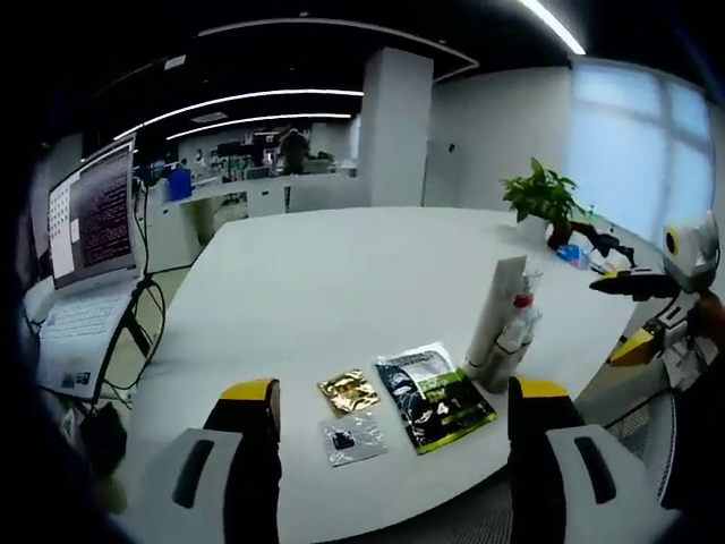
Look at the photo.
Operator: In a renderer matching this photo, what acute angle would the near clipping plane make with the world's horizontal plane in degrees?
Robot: 62
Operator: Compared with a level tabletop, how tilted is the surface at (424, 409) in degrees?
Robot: 2
